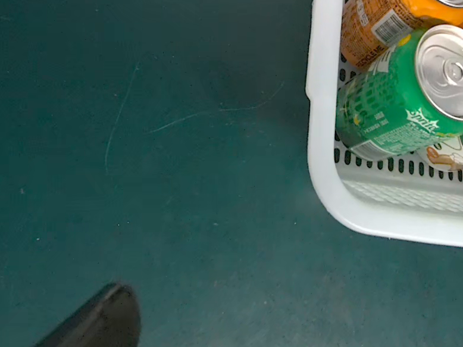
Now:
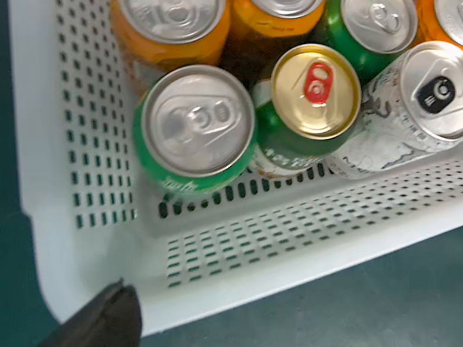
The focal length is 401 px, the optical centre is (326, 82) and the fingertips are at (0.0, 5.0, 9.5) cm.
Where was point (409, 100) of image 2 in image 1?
out of view
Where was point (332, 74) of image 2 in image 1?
out of view
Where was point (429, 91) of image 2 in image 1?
out of view
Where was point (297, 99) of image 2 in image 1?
out of view
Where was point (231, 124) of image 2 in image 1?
out of view
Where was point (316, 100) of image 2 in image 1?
out of view
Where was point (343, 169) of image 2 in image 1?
out of view
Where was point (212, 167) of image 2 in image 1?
[455, 115]
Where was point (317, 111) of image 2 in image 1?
out of view
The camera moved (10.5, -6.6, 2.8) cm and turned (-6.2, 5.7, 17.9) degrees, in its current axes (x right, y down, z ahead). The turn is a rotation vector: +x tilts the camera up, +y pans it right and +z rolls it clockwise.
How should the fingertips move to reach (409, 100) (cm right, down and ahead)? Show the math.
Match in image 1: out of view, so can't triangulate
Depth: about 21.1 cm
Right of the camera = (x - centre x) * depth / focal length = (409 - 326) * 21.1 / 401 = 4.4 cm
Down from the camera = (y - centre y) * depth / focal length = (100 - 82) * 21.1 / 401 = 0.9 cm
Offset = (right, down, depth) - fingertips = (4.4, 0.9, 21.1) - (0.0, 5.0, 9.5) = (4.4, -4.1, 11.6) cm
Between the fingers? no
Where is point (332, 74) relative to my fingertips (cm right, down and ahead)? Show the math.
Match in image 1: out of view, so can't triangulate
Depth: about 23.5 cm
Right of the camera = (x - centre x) * depth / focal length = (332 - 326) * 23.5 / 401 = 0.4 cm
Down from the camera = (y - centre y) * depth / focal length = (74 - 82) * 23.5 / 401 = -0.5 cm
Offset = (right, down, depth) - fingertips = (0.4, -0.5, 23.5) - (0.0, 5.0, 9.5) = (0.4, -5.5, 14.0) cm
Between the fingers? no
